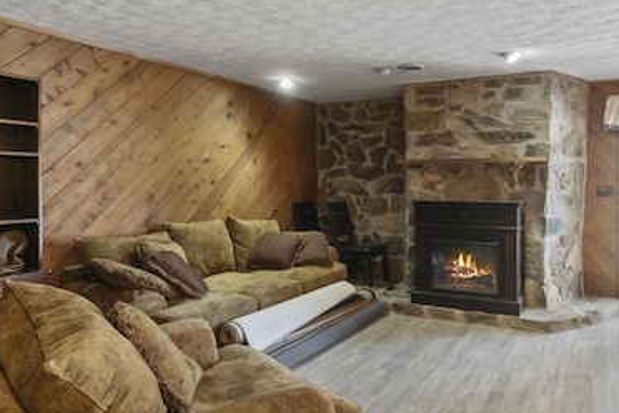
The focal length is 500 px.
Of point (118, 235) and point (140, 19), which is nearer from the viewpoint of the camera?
point (140, 19)

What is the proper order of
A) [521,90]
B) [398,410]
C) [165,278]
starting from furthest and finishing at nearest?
[521,90]
[165,278]
[398,410]

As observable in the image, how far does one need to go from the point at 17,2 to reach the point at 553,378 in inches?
160

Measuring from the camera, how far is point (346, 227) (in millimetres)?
6256

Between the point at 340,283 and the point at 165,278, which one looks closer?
the point at 165,278

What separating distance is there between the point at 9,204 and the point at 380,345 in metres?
2.83

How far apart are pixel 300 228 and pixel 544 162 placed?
292 centimetres

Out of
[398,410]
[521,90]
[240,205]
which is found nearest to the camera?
[398,410]

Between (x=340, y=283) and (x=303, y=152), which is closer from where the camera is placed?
(x=340, y=283)

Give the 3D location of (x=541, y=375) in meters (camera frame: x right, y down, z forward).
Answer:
(1.61, 1.17, 3.27)

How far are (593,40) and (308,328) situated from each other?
3.08 meters

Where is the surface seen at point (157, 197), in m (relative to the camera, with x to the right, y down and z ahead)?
(-1.28, -0.09, 4.54)

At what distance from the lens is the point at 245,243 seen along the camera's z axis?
4.96 meters

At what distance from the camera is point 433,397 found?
3.07 metres

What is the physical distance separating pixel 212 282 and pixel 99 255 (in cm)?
88

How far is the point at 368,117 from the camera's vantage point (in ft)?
20.1

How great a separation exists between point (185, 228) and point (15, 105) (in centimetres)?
153

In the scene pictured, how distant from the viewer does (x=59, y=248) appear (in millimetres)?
3909

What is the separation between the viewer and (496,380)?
10.7 ft

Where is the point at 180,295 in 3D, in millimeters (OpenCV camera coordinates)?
(-881, 623, 3713)

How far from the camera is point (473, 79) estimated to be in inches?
185

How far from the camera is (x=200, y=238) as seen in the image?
179 inches

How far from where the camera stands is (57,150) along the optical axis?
12.6ft
